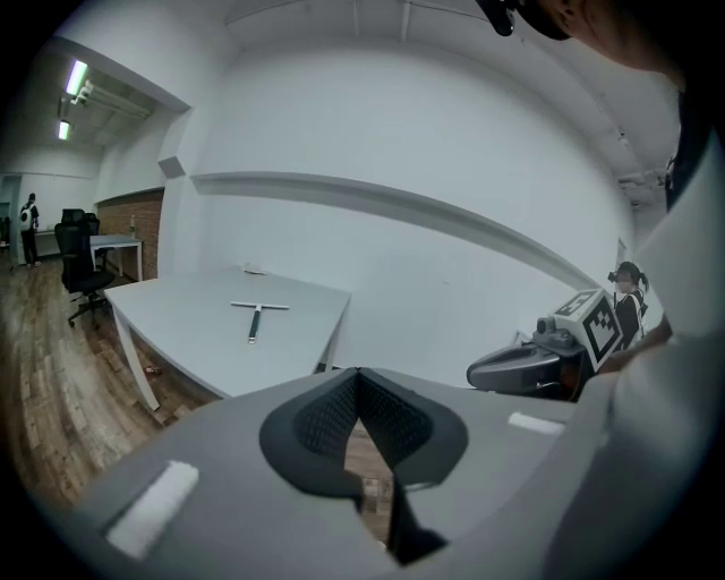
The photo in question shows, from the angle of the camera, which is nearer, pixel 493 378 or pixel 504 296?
pixel 493 378

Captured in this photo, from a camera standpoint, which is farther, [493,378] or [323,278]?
[323,278]

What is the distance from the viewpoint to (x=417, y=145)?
0.879m

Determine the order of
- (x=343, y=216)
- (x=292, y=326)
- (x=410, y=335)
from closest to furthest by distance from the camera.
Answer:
(x=292, y=326), (x=343, y=216), (x=410, y=335)

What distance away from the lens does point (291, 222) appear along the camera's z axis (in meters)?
1.173

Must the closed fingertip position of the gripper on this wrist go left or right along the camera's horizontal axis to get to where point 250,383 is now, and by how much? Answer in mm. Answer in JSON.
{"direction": "left", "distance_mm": 242}

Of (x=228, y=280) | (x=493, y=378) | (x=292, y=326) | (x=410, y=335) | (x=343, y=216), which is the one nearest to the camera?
(x=493, y=378)

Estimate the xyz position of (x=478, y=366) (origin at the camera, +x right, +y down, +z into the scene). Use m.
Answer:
(0.140, 0.093, 0.166)

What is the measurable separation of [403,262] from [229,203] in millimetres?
1522

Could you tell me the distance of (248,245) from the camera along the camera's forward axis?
4.031ft

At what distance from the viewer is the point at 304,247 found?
1205 mm

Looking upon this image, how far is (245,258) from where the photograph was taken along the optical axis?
49.34 inches

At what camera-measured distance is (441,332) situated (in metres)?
1.265

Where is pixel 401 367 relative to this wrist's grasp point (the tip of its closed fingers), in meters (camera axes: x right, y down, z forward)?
(0.352, 0.630, 1.242)

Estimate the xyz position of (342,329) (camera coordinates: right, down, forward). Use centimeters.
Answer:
(-12.9, 32.8, 131.3)

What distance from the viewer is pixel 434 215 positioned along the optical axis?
3.596ft

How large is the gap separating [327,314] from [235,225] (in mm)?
1178

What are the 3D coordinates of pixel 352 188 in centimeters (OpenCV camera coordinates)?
(-4.3, -68.9, 109.3)

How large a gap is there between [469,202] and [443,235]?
0.935 ft

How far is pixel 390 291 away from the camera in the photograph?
122.6 centimetres

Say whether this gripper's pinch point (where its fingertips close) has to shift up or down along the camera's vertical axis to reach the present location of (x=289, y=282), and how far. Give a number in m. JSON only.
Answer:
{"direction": "up", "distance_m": 0.086}

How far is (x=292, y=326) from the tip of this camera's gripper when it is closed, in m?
0.549

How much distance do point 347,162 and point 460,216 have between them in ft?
2.837

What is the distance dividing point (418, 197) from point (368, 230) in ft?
1.302

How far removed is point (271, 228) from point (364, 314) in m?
0.973

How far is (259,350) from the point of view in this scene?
41.8 cm
